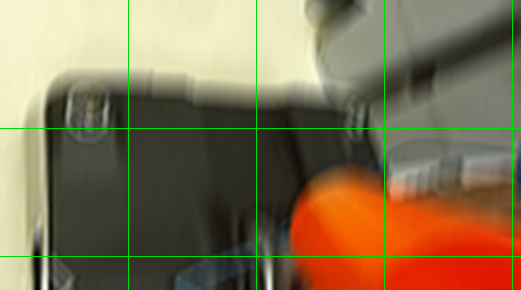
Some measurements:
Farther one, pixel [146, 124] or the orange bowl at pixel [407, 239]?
pixel [146, 124]

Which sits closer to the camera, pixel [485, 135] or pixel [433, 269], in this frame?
pixel [433, 269]

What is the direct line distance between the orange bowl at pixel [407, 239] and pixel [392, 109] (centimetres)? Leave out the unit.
91

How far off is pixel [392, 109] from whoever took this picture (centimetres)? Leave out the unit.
96

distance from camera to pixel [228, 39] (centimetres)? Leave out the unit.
94

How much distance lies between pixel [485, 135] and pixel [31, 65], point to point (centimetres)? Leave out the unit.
101

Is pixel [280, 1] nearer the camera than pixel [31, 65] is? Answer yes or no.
no

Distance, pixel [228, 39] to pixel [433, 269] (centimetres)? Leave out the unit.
88

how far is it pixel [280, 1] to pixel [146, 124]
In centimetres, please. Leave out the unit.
73

